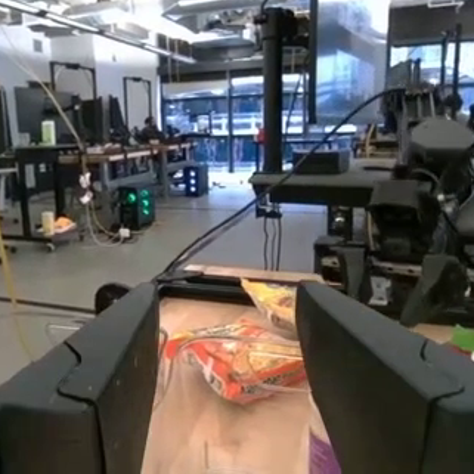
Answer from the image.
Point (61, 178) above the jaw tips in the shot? yes
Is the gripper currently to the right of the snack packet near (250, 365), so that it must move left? no
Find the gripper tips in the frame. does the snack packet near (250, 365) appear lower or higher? lower
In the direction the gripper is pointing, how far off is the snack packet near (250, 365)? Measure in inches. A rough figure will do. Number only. 11
